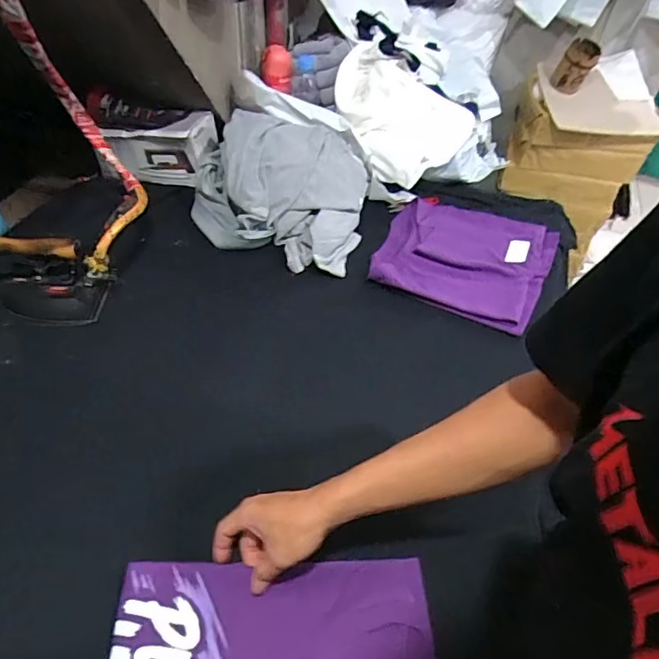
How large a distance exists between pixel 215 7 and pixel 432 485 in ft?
2.68

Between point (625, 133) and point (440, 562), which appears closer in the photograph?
point (440, 562)

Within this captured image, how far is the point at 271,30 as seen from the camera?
3.383 ft

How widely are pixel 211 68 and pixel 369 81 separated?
0.33 metres

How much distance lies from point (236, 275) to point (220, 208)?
0.15 meters

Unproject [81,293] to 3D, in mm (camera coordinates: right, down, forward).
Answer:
(-405, -59, 820)

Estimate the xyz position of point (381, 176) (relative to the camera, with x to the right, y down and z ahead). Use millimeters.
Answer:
(104, -311, 1050)

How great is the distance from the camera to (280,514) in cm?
50.6

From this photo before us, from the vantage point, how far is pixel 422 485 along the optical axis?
49.1 centimetres

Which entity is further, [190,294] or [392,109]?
[392,109]

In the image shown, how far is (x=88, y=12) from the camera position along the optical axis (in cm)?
80.2

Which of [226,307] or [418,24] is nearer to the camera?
[226,307]

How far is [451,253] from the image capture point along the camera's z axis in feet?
3.05

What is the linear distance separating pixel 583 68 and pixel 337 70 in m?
0.70

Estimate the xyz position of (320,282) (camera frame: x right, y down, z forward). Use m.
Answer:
(-0.016, -0.083, 0.904)

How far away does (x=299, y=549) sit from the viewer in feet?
1.63

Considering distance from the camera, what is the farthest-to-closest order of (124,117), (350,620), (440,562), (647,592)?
(124,117) > (440,562) > (350,620) > (647,592)

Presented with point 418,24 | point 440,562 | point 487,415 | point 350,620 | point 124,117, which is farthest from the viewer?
point 418,24

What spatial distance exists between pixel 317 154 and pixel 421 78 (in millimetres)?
345

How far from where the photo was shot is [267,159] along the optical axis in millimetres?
907

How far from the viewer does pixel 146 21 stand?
0.79 m

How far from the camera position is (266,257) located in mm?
934

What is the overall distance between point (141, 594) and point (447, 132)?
37.25 inches
